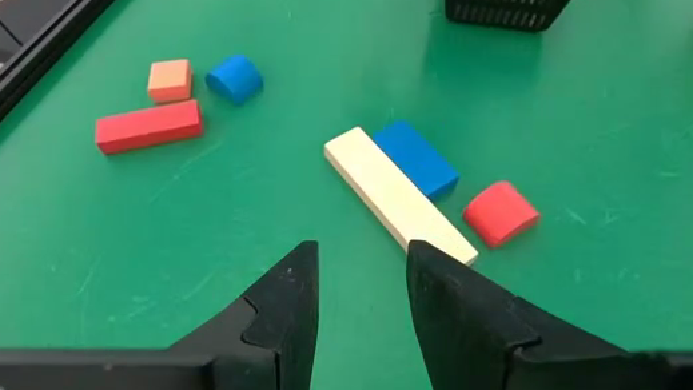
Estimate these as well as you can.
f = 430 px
**Question:** How far into the scene is the spot at 594,62, counting from the camera in centimeters? A rough figure will do. Spell it out.
**Answer:** thirty-six centimetres

**Question:** What is the Euclidean distance between the spot at 415,136 and the spot at 608,88 in centimeters? A rough figure will do. Spell it out.
**Answer:** sixteen centimetres

**Question:** Say which is nearer to the lens: the spot at 59,314 or the spot at 608,88.
**Answer:** the spot at 59,314

